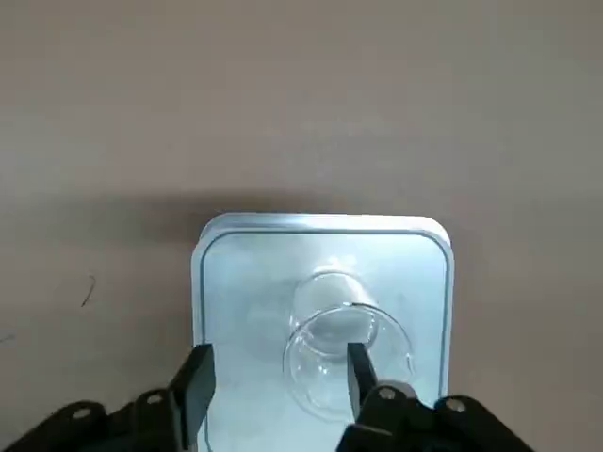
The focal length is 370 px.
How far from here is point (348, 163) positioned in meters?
0.23

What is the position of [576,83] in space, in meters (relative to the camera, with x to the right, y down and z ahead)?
(0.169, -0.089, 0.224)

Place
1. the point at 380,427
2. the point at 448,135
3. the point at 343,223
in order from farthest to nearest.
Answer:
1. the point at 448,135
2. the point at 343,223
3. the point at 380,427

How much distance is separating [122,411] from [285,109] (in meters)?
0.17

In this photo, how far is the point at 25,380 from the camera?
23.4cm

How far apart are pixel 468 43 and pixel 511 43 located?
0.086 ft

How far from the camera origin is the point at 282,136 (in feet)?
0.73

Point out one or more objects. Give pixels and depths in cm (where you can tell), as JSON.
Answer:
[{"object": "white electronic scale", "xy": [244, 273], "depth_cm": 19.9}, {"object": "clear measuring cup", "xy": [341, 362]}]

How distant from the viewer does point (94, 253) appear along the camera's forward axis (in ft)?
0.74

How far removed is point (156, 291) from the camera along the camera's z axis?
23.0cm

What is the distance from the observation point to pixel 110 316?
23.1 cm

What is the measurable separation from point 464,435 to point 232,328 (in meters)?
0.14

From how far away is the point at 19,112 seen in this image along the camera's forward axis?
216 millimetres

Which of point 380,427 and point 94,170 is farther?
point 94,170

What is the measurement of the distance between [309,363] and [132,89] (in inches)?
7.50

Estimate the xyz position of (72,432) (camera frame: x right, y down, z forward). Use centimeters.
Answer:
(-5.8, 5.2, 9.1)

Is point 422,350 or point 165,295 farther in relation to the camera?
point 165,295

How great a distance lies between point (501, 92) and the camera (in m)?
0.22
